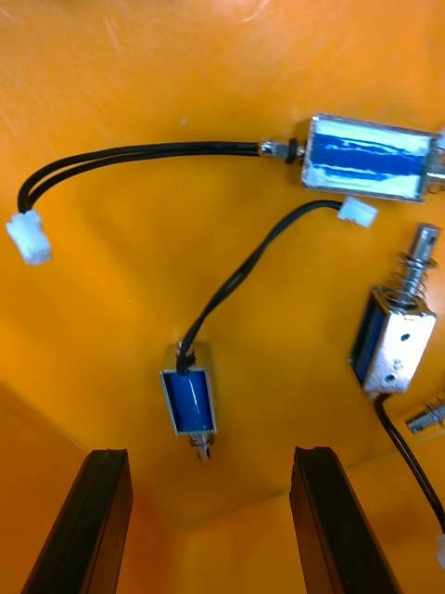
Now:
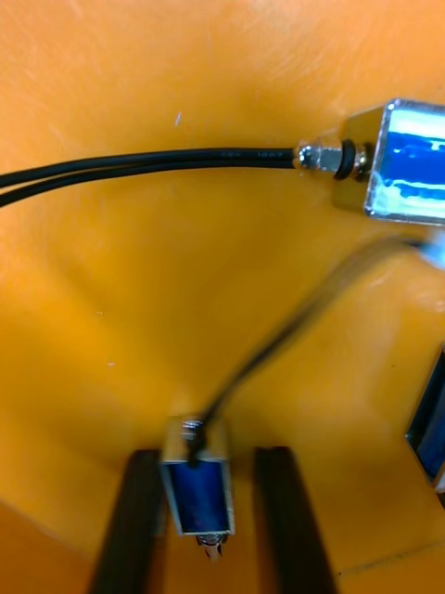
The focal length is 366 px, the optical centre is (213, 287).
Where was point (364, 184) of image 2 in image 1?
[301, 166]
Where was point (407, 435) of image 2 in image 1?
[350, 360]
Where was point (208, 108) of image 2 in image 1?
[203, 114]
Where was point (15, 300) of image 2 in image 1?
[62, 249]
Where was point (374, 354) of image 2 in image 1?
[322, 294]
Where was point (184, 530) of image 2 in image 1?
[178, 430]
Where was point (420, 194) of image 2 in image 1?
[337, 173]
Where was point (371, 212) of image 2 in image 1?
[306, 184]
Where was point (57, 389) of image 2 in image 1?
[87, 319]
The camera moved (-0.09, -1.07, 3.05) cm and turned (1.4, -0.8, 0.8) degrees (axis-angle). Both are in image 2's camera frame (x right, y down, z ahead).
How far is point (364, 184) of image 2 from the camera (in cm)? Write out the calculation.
Match in image 1: (301, 166)
Lens distortion: small
Without the rotation = (301, 166) rotated by (-1.4, 0.8, -0.8) degrees = (304, 174)
Parallax in x = 304 - 364 = -60 px
Pixels from centre = 304 - 213 = 91 px
Depth = (focal length * move right - pixels from centre * move ahead) / parallax = (366 * (-0.09) - 91 * 3.05) / (-60) = (-32.94 - 277.55) / (-60) = -310.49 / (-60) = 5.2 cm
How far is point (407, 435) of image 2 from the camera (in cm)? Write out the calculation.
Match in image 1: (350, 360)
Lens distortion: small
Without the rotation = (350, 360) rotated by (-1.4, 0.8, -0.8) degrees = (358, 368)
Parallax in y = 368 - 435 = -67 px
Pixels from centre = 368 - 287 = 81 px
Depth = (focal length * move down - pixels from centre * move ahead) / parallax = (366 * (-1.07) - 81 * 3.05) / (-67) = (-391.62 - 247.05) / (-67) = -638.67 / (-67) = 9.5 cm
